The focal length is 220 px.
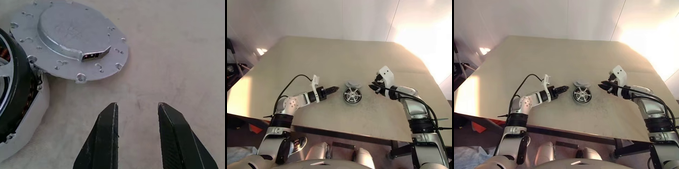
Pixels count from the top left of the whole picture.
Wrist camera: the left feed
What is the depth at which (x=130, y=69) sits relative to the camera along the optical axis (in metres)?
0.18

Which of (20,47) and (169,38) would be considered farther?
(169,38)

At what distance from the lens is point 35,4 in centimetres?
17.3

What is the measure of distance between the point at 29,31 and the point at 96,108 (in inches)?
2.92

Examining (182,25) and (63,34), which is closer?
(63,34)

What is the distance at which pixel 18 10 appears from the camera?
162 mm

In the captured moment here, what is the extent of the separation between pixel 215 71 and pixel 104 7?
0.399 feet

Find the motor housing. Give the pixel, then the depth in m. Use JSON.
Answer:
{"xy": [17, 135], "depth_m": 0.124}

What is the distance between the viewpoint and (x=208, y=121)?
0.17 metres

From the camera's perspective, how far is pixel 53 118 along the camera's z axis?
0.516ft

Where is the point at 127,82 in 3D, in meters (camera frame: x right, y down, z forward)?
(0.013, -0.002, 0.177)

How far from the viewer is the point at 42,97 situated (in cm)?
13.9

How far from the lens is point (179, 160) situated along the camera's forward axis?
0.07 m

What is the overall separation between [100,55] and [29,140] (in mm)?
77

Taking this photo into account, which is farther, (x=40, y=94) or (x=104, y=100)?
(x=104, y=100)

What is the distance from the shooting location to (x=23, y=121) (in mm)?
124

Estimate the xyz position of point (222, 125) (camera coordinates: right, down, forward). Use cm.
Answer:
(8.5, 3.2, 16.6)

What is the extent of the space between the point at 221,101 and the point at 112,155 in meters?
0.14
